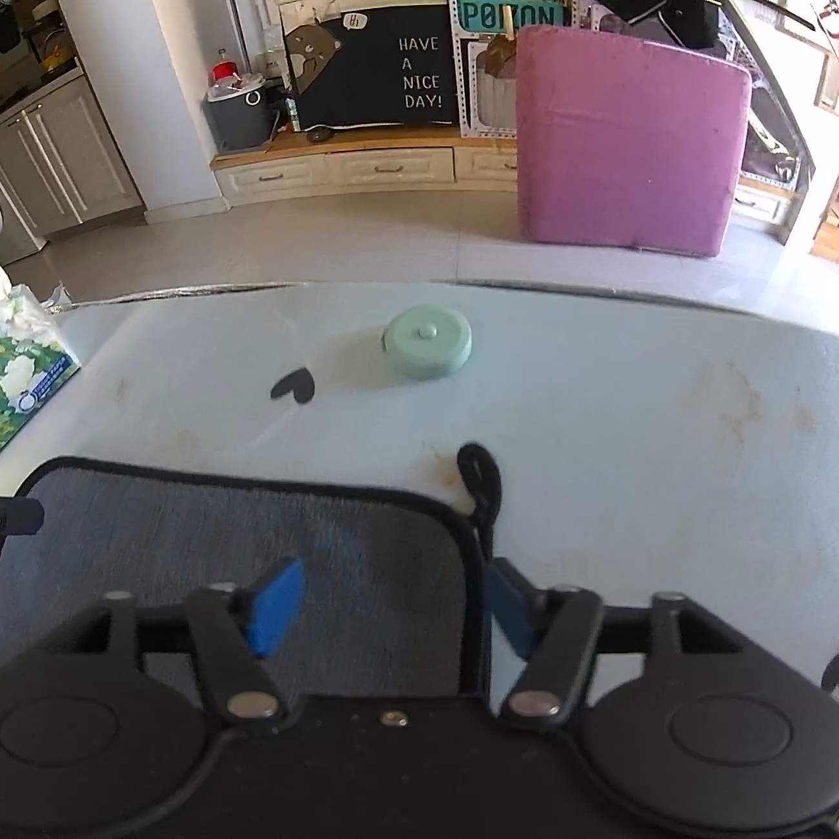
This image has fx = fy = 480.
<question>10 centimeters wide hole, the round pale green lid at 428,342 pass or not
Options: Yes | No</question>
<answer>Yes</answer>
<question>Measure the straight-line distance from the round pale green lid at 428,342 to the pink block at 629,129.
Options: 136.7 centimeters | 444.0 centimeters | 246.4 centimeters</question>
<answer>136.7 centimeters</answer>
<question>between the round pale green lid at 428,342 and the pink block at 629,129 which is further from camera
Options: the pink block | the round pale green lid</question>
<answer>the pink block</answer>
